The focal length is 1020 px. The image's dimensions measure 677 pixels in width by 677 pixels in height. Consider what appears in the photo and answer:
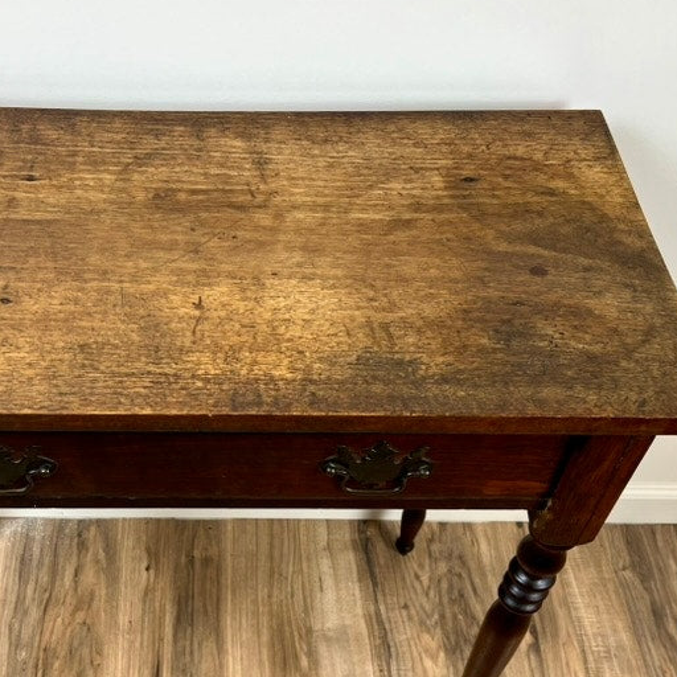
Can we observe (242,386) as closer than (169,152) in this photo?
Yes

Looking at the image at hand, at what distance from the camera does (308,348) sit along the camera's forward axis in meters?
0.78

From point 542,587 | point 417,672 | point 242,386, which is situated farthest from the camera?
point 417,672

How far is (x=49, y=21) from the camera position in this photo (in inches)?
37.6

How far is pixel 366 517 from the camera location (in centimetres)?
144

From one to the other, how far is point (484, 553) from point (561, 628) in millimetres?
143

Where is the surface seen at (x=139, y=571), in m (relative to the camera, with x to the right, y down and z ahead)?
(-0.27, 0.32, 1.34)

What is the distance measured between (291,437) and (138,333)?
141 mm

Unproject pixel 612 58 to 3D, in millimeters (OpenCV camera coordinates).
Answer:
(255, -261, 1041)

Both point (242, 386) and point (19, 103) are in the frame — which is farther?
point (19, 103)

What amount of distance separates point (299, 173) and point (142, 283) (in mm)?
203

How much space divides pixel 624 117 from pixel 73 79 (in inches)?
21.4

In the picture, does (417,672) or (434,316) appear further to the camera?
(417,672)

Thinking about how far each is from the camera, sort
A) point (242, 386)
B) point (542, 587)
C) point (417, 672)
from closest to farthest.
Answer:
point (242, 386) < point (542, 587) < point (417, 672)

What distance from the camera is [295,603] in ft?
4.38

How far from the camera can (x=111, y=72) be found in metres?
0.99

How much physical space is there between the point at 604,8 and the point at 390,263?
1.13 ft

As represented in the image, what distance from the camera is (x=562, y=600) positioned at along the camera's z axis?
1.40m

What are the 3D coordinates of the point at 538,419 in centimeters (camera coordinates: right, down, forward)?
(14, 6, 76)

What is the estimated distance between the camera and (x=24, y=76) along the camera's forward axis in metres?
0.99

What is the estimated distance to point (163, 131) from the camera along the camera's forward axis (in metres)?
0.97

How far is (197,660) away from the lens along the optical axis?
1256 mm

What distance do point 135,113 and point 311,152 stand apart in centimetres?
18
